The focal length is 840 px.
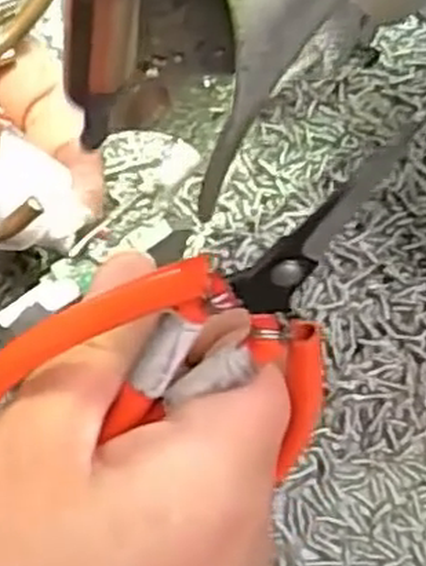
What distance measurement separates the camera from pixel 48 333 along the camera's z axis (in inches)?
6.01

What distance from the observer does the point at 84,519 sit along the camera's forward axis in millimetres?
140

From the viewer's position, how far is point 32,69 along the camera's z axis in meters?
0.207

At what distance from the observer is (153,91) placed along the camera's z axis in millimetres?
172

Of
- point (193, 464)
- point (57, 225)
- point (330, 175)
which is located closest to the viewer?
point (193, 464)

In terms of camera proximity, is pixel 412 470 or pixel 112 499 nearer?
pixel 112 499

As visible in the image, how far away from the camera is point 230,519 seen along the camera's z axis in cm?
15.0

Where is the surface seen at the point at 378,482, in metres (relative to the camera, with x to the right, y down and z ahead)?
(0.043, 0.053, 0.222)

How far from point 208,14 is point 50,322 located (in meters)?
0.064

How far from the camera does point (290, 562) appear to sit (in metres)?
0.209

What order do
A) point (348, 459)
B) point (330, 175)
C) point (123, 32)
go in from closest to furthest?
point (123, 32) → point (348, 459) → point (330, 175)

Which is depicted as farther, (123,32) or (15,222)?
(15,222)

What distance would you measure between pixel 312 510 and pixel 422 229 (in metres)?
0.090

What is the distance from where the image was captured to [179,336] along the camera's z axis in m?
0.155

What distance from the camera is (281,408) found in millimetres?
165

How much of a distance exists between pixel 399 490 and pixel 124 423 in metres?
0.091

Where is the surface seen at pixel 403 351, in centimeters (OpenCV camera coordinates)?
(5.2, 1.9, 23.6)

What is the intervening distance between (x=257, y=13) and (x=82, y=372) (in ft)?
0.236

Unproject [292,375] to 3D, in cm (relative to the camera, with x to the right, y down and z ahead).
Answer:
(1.6, 1.9, 17.0)

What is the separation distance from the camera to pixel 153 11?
0.529ft

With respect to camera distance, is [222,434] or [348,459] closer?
[222,434]

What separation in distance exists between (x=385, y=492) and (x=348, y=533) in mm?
15
